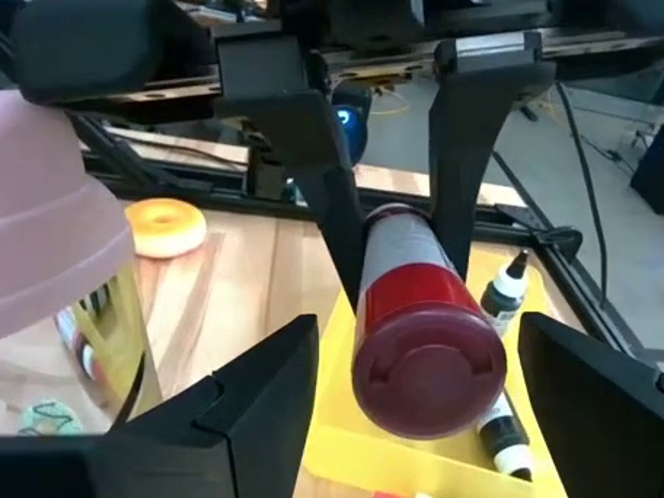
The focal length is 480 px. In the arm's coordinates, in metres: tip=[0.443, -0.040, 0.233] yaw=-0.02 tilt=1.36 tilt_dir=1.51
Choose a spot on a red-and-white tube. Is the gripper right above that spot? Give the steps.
Red-and-white tube: pixel (431, 358)
Spot straight below the gripper: (430, 338)
Gap right in the picture ≈ -0.001 m
Gap up in the picture ≈ -0.010 m
Picture right, in the arm's axes = (cos(yaw), sin(yaw)) = (cos(-0.02), sin(-0.02)) = (1.000, -0.020)
Picture up, in the arm's axes = (-sin(yaw), cos(yaw)) = (0.020, 1.000)
Move = gap right × picture right + gap up × picture up = -0.001 × (1.000, -0.020) + (-0.010) × (0.020, 1.000) = (-0.001, -0.010) m
New position = tip + move = (0.443, -0.040) + (-0.001, -0.010) = (0.442, -0.050) m
Length of the move = √((-0.001)² + (-0.010)²) = 0.010 m
Lined up (within 0.02 m)? 0.010 < 0.02, so yes
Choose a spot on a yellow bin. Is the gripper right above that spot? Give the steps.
Yellow bin: pixel (356, 456)
Spot straight below the gripper: (430, 338)
Gap right in the picture ≈ 0.007 m (as if seen from straight overhead; perspective puts the point's pixel left of the landing spot)
Gap up in the picture ≈ 0.106 m (as if seen from straight overhead; perspective puts the point's pixel below the landing spot)
Picture right, in the arm's axes = (cos(yaw), sin(yaw)) = (cos(-0.02), sin(-0.02)) = (1.000, -0.020)
Picture up, in the arm's axes = (-sin(yaw), cos(yaw)) = (0.020, 1.000)
Move = gap right × picture right + gap up × picture up = 0.007 × (1.000, -0.020) + 0.106 × (0.020, 1.000) = (0.009, 0.106) m
New position = tip + move = (0.443, -0.040) + (0.009, 0.106) = (0.452, 0.066) m
Length of the move = √(0.009² + 0.106²) = 0.106 m
Lined up (within 0.02 m)? 0.106 ≥ 0.02, so no
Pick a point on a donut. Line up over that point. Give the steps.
Donut: pixel (165, 220)
Spot straight below the gripper: (430, 338)
Gap right in the picture ≈ -0.204 m
Gap up in the picture ≈ 0.348 m
Picture right, in the arm's axes = (cos(yaw), sin(yaw)) = (cos(-0.02), sin(-0.02)) = (1.000, -0.020)
Picture up, in the arm's axes = (-sin(yaw), cos(yaw)) = (0.020, 1.000)
Move = gap right × picture right + gap up × picture up = -0.204 × (1.000, -0.020) + 0.348 × (0.020, 1.000) = (-0.197, 0.352) m
New position = tip + move = (0.443, -0.040) + (-0.197, 0.352) = (0.246, 0.312) m
Length of the move = √((-0.197)² + 0.352²) = 0.403 m
Lined up before the move (within 0.02 m)? 0.403 ≥ 0.02, so no
